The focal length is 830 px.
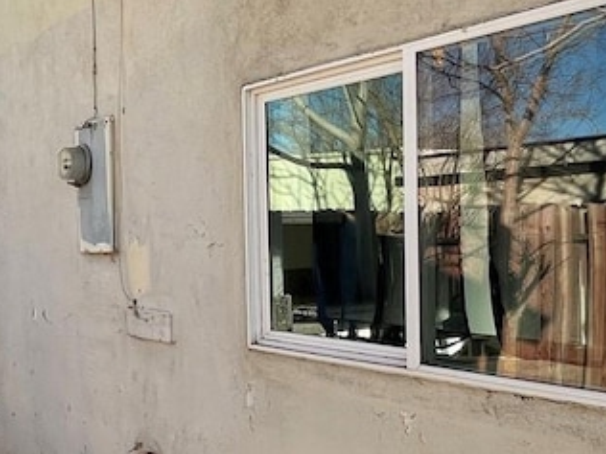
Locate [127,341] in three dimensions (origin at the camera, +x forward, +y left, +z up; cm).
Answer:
(456, 98, -64)

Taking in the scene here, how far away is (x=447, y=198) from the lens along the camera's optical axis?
2.87m

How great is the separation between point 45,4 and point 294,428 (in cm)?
346

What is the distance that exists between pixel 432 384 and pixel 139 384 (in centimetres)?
208

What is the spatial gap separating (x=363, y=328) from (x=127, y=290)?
5.87 feet

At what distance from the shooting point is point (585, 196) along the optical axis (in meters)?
2.51

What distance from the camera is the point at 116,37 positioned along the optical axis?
4.59m

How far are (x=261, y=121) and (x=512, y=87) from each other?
4.04 feet

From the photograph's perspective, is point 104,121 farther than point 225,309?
Yes

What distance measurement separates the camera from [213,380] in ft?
12.7

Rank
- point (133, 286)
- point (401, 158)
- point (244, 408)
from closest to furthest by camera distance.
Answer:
point (401, 158) → point (244, 408) → point (133, 286)

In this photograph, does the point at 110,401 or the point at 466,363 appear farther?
the point at 110,401

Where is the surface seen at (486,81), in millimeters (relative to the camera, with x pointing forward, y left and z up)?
(2743, -574, 462)

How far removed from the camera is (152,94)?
4.26m

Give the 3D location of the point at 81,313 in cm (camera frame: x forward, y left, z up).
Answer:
(503, 138, -54)

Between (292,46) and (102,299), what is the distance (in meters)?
2.16

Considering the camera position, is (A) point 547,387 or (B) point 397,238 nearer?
(A) point 547,387

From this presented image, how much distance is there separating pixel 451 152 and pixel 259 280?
3.72 ft

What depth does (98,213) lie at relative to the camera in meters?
4.73

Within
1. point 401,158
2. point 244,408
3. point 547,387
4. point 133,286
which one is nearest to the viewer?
point 547,387

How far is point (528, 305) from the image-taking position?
8.75 feet

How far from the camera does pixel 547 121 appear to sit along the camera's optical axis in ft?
8.55

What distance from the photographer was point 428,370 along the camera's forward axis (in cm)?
288
